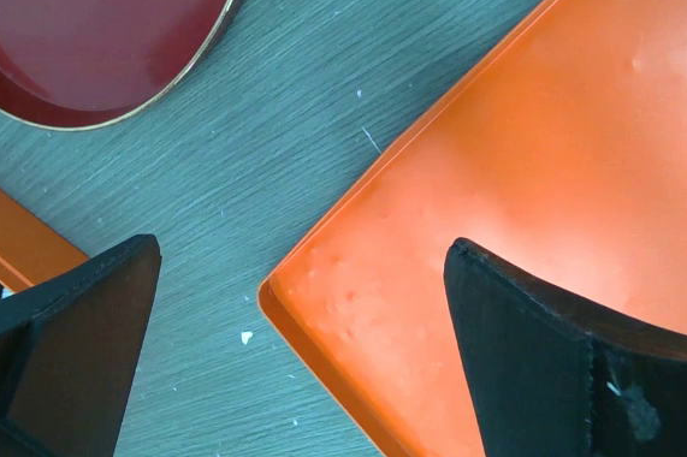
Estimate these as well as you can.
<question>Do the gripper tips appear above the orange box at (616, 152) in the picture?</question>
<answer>No.</answer>
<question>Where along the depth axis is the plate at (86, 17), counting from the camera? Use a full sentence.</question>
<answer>The distance from the camera to the plate at (86, 17) is 323 millimetres.</answer>
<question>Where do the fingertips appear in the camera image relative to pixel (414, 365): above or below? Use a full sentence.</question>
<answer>The fingertips appear above pixel (414, 365) in the camera image.</answer>
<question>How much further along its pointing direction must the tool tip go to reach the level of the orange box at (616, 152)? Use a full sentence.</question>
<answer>The forward distance from the fingertips along the gripper's pointing direction to the orange box at (616, 152) is 72 millimetres.</answer>
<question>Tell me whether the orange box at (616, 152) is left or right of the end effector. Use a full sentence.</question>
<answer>To center on the orange box at (616, 152), the arm must translate right.</answer>
